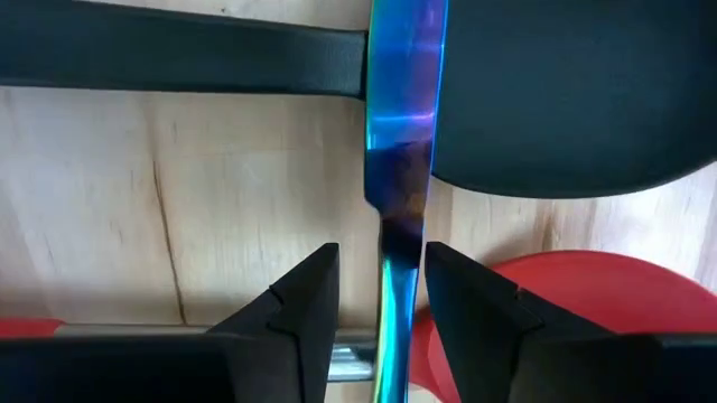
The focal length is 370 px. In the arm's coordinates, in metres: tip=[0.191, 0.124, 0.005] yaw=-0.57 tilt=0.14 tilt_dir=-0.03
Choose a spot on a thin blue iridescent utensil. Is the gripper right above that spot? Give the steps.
Thin blue iridescent utensil: at (407, 33)
Where the gripper would land: (392, 262)
Error right in the image ≈ 0.000 m
Error up in the image ≈ 0.062 m
Image right, in the arm's axes = (cos(yaw), sin(yaw)) = (cos(-0.57), sin(-0.57)) = (0.842, -0.540)
Image up, in the arm's axes = (-sin(yaw), cos(yaw)) = (0.540, 0.842)
Move = error right × image right + error up × image up = 0.000 × (0.842, -0.540) + 0.062 × (0.540, 0.842) = (0.033, 0.052) m
Goal = tip + move = (0.191, 0.124) + (0.033, 0.052) = (0.224, 0.176) m
Length of the move = √(0.033² + 0.052²) = 0.062 m
Lined up (within 0.02 m)? 0.062 ≥ 0.02, so no
